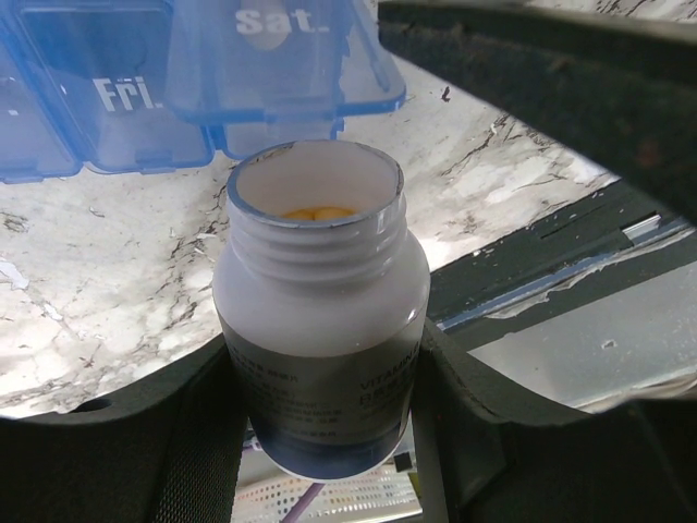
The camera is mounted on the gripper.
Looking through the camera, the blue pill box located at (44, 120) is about 8.3 cm away.
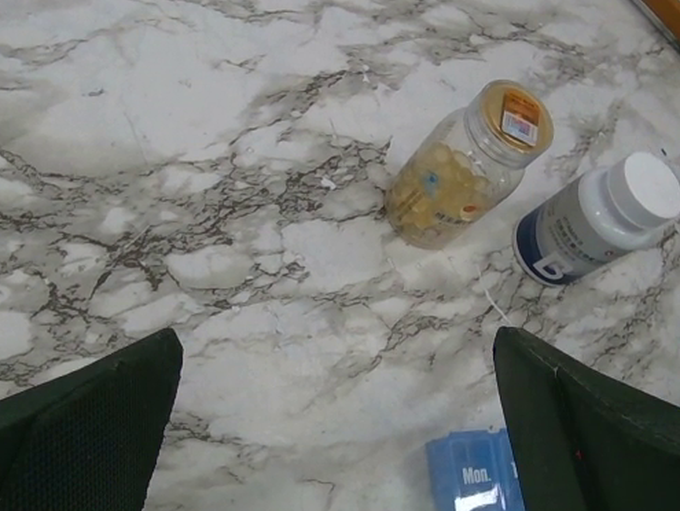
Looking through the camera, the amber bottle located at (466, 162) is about 24.6 cm away.
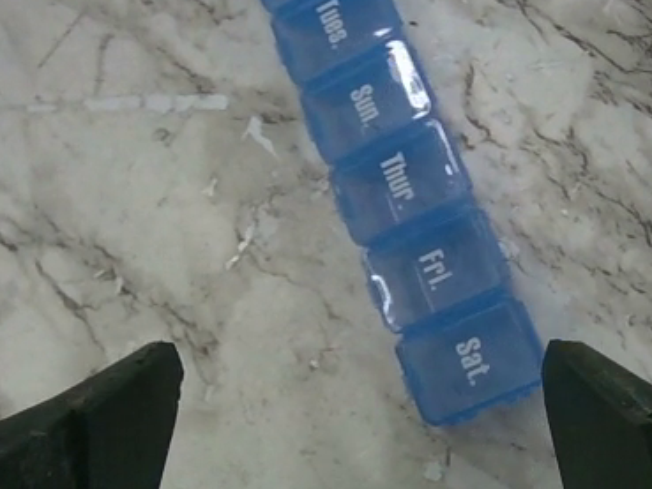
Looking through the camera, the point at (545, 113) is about 21.8 cm away.
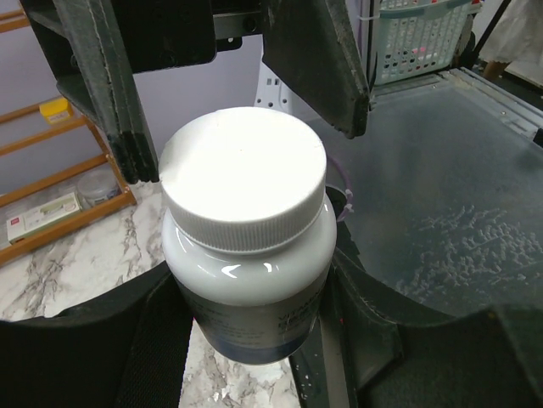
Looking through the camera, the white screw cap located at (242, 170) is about 7.4 cm away.
